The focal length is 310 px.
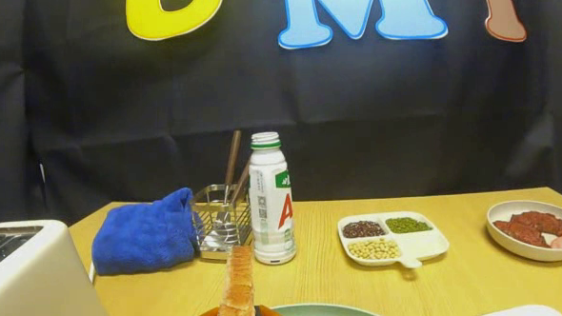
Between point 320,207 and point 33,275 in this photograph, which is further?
point 320,207

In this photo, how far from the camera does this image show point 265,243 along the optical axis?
423mm

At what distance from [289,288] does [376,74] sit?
48.2cm

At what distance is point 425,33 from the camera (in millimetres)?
547

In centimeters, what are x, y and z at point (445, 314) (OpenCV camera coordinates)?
(19.3, 19.2, 27.3)

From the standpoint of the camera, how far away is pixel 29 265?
0.444ft

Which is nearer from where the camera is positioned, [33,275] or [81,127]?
[33,275]

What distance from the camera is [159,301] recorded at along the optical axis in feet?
1.086

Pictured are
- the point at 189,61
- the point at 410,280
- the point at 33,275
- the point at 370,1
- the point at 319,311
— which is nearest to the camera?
the point at 33,275

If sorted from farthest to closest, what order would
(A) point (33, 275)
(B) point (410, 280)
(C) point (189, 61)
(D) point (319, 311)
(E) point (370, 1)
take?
(C) point (189, 61)
(E) point (370, 1)
(B) point (410, 280)
(D) point (319, 311)
(A) point (33, 275)

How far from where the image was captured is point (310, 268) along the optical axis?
411mm

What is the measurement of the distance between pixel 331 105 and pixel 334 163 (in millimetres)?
139

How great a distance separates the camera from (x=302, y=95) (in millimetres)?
629

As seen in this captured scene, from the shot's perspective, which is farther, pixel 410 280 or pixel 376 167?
pixel 376 167

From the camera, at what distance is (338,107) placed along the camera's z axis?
2.037ft

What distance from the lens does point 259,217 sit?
0.415 m

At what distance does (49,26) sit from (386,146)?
3.416 feet

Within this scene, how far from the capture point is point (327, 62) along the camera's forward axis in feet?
1.980

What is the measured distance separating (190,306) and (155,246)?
0.407 ft

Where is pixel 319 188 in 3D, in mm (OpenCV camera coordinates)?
(85, 76, 671)

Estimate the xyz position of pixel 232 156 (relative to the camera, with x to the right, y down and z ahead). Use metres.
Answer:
(-0.079, -0.003, 0.512)

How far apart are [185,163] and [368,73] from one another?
1.539ft

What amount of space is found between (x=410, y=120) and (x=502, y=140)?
9.89 inches
